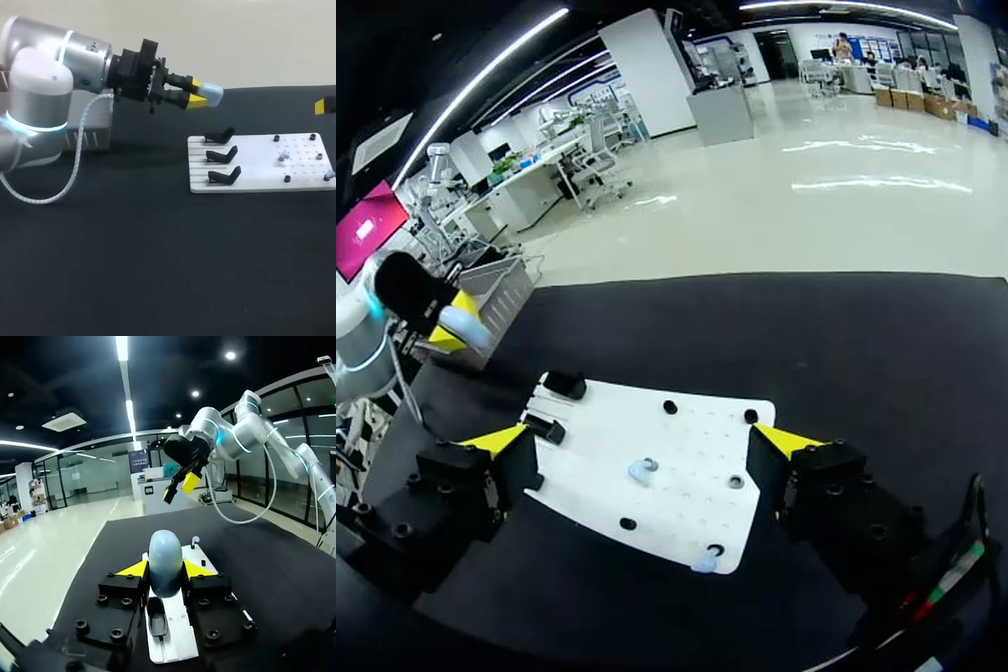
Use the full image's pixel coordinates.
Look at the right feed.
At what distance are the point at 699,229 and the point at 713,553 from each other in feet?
6.609

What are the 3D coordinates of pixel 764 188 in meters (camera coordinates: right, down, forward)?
(0.768, -1.177, 2.093)

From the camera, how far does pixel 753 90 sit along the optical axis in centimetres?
413.5

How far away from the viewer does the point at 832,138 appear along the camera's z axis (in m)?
2.425

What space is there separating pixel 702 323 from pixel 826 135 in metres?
3.681

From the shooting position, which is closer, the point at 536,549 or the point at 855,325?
the point at 536,549

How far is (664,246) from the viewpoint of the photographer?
1.973 m

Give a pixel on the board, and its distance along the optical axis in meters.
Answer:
(682, 504), 0.226 meters

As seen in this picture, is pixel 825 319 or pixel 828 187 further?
pixel 828 187

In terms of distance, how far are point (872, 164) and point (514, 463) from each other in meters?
3.038

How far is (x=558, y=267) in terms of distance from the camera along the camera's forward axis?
2.331m

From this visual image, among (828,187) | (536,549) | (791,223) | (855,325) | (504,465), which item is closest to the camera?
(504,465)

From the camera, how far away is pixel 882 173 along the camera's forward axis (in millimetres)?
1732

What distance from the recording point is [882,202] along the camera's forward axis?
59.61 inches

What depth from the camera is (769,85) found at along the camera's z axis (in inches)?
163.97

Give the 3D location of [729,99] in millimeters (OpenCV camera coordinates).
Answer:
(796, -2945, 2800)

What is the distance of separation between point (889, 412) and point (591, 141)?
135.86 inches

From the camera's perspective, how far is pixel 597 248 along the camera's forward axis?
91.12 inches
